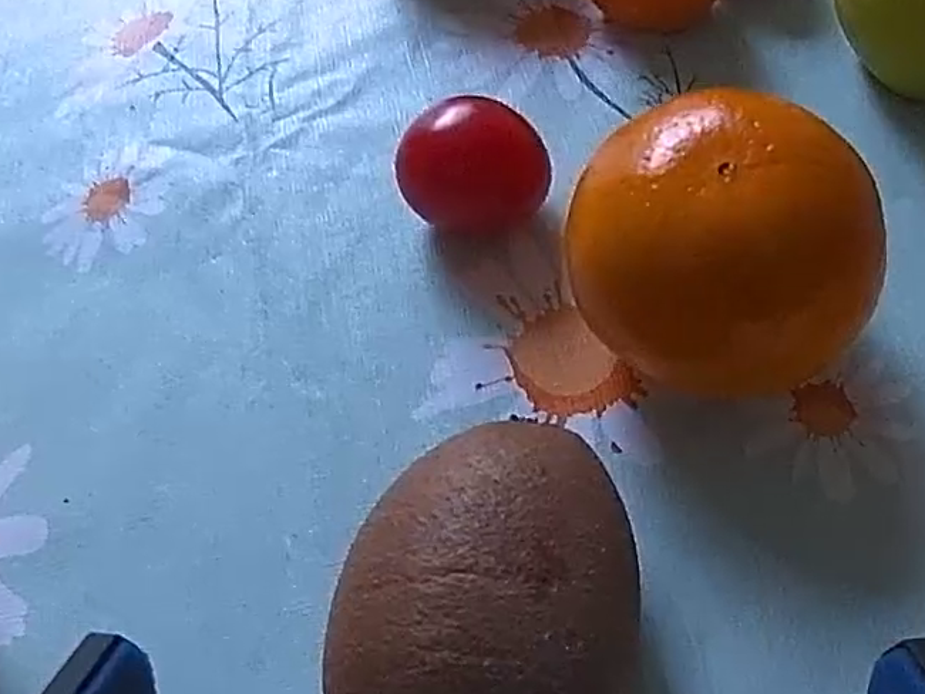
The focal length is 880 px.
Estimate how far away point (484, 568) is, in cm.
12.4
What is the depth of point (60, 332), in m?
0.194
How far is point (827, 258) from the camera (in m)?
0.135
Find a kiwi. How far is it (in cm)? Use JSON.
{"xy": [483, 615], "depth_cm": 12.0}
